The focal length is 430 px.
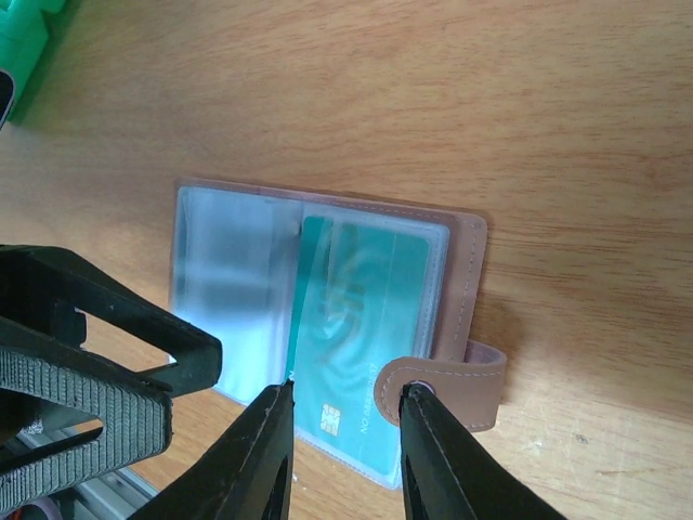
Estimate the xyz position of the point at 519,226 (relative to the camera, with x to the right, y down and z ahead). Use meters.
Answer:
(0.054, -0.009, 0.131)

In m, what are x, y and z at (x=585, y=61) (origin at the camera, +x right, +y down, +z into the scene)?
(0.068, -0.055, 0.118)

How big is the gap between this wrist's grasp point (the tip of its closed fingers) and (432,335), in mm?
57

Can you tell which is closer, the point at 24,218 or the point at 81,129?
the point at 81,129

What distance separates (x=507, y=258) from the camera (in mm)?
134

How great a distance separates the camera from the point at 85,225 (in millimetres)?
284

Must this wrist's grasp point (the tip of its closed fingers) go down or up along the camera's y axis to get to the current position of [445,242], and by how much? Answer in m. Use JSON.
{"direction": "up", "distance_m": 0.039}

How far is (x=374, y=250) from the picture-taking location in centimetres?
15.1

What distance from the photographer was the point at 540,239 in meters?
0.13

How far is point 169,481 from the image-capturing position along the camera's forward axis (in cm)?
24.9

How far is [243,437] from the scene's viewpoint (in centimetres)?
6.7

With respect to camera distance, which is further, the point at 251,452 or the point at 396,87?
the point at 396,87

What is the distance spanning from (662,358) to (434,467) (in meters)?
0.09

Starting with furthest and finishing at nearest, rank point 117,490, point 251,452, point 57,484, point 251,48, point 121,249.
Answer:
point 117,490 → point 121,249 → point 251,48 → point 57,484 → point 251,452

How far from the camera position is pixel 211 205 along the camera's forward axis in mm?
205

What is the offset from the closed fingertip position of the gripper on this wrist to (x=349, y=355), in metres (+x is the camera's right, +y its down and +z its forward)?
(0.002, 0.004, 0.066)

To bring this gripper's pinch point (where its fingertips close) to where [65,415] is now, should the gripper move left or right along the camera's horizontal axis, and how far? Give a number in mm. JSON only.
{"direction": "left", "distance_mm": 100}

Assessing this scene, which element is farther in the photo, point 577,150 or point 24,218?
point 24,218

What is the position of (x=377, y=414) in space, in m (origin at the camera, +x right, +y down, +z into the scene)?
(0.012, 0.058, 0.156)

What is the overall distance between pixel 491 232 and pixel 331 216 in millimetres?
59

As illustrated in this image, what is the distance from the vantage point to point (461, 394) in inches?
4.56

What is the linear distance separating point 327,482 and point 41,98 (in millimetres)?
328

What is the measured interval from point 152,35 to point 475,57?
18.3 cm

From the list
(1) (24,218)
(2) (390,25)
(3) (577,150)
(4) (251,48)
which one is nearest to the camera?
(3) (577,150)

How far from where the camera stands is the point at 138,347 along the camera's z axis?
0.26 meters

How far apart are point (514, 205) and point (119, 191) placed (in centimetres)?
22.8
